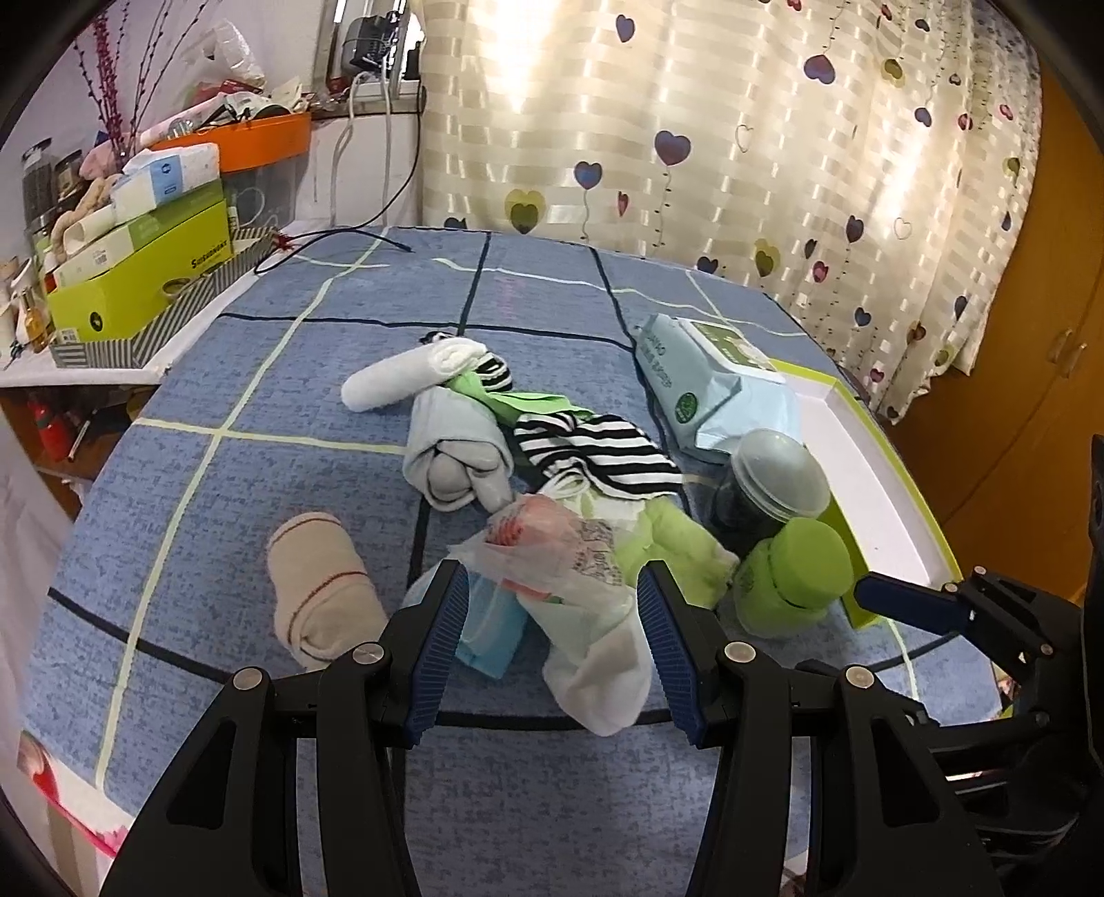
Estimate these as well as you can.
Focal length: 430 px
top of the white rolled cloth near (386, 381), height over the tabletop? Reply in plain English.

It reaches 0.065 m.

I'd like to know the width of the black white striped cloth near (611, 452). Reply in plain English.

Just about 0.038 m.

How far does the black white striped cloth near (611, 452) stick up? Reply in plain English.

It's 0.057 m tall.

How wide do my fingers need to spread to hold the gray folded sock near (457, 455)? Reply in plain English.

It's about 0.058 m across.

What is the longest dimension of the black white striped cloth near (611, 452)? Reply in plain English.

Approximately 0.096 m.

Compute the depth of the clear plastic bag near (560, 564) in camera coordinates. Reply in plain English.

I'd estimate 0.163 m.

